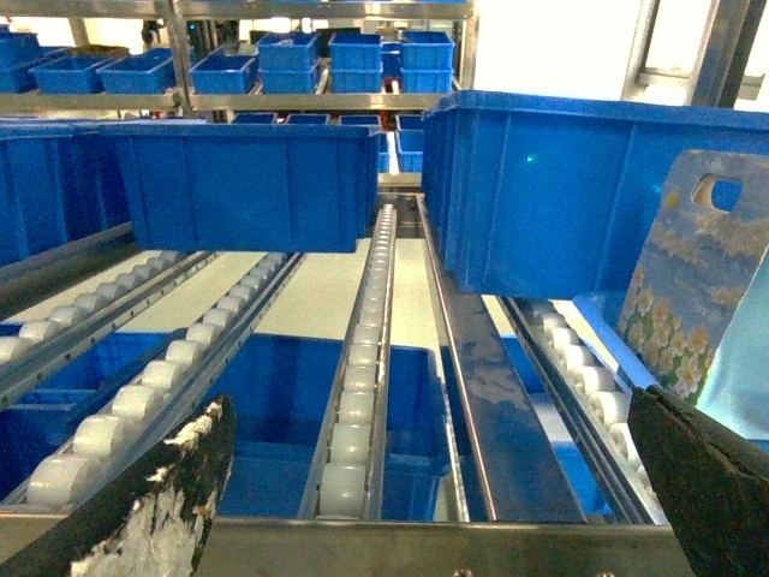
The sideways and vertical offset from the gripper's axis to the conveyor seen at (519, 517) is 4.6 centimeters to the right and 12.4 centimeters down.
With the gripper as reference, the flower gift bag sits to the right.
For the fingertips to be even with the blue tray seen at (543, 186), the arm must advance 31.8 centimeters.
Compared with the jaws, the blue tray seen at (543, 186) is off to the right.
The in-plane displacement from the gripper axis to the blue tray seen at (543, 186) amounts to 11.5 centimeters to the right and 5.4 centimeters down.
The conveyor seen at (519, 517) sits 21.6 centimeters from the camera.
